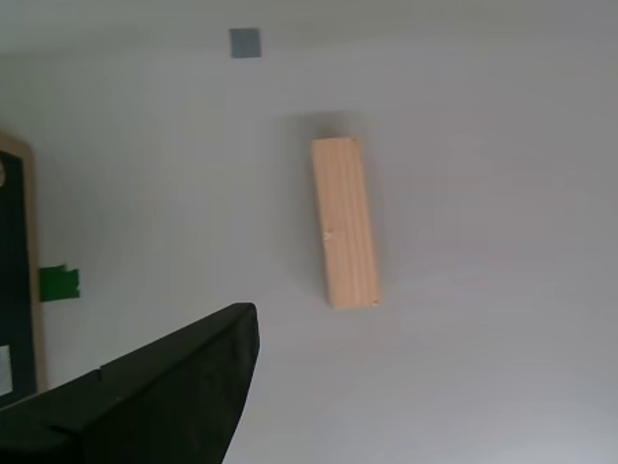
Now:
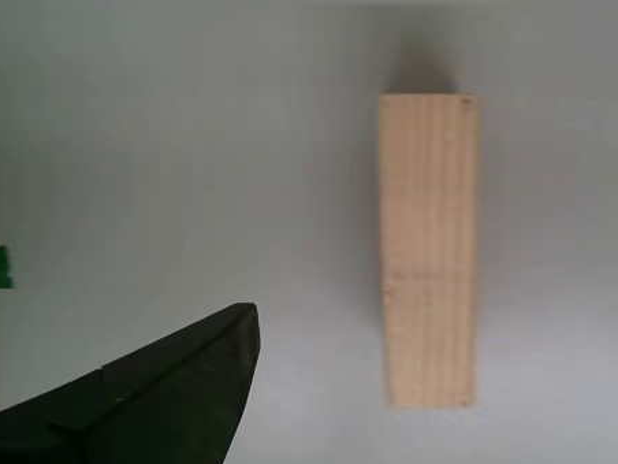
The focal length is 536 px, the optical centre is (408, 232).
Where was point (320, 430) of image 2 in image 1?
[290, 377]
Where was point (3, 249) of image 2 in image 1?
[76, 271]
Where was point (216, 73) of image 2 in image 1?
[216, 152]
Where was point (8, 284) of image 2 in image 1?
[77, 294]
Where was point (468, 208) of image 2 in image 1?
[362, 191]
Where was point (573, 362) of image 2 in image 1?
[447, 306]
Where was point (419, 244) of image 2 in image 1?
[339, 212]
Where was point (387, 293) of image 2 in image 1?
[325, 241]
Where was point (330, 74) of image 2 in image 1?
[281, 148]
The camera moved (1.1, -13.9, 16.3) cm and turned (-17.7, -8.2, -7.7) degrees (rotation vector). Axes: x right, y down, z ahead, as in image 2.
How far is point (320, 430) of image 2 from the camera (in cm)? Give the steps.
Same point in image 1: (290, 377)
Lens distortion: small
Corrected for the turn = (290, 377) rotated by (17.7, 8.2, 7.7) degrees = (365, 196)
Shift in y = 196 - 430 = -234 px
Pixels from centre = 196 - 232 = -36 px
Depth = (focal length * move down - pixels from centre * move ahead) / shift = (536 * (-13.9) - (-36) * 16.3) / (-234) = (-7450.4 - (-586.8)) / (-234) = -6863.6 / (-234) = 29.3 cm
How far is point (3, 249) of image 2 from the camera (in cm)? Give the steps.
Same point in image 1: (76, 271)
Lens distortion: small
Corrected for the turn = (76, 271) rotated by (17.7, 8.2, 7.7) degrees = (173, 68)
Shift in y = 68 - 249 = -181 px
Pixels from centre = 68 - 232 = -164 px
Depth = (focal length * move down - pixels from centre * move ahead) / shift = (536 * (-13.9) - (-164) * 16.3) / (-181) = (-7450.4 - (-2673.2)) / (-181) = -4777.2 / (-181) = 26.4 cm
